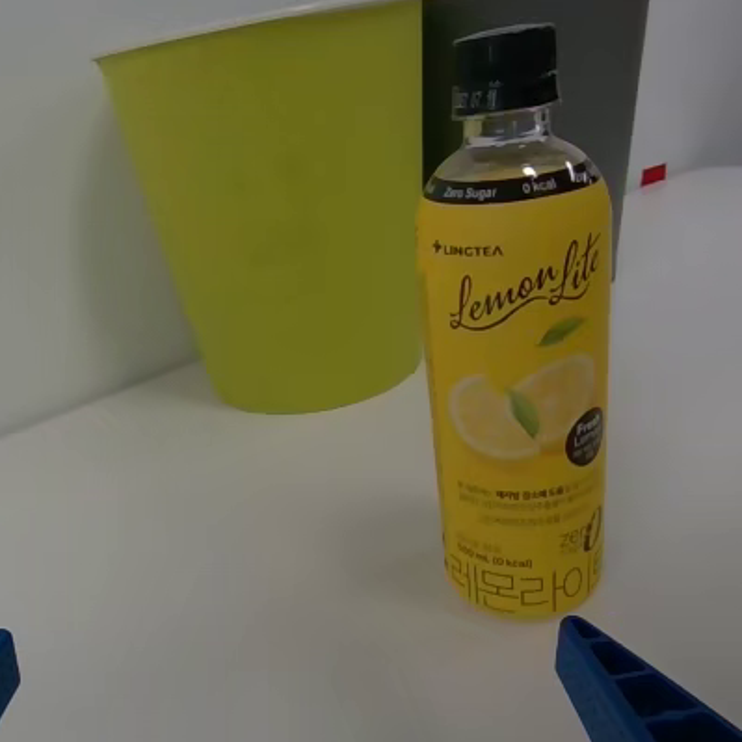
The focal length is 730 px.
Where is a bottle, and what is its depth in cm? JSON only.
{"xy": [514, 253], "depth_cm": 21.8}
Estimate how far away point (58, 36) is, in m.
0.47
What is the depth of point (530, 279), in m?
0.22
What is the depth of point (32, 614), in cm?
35.5
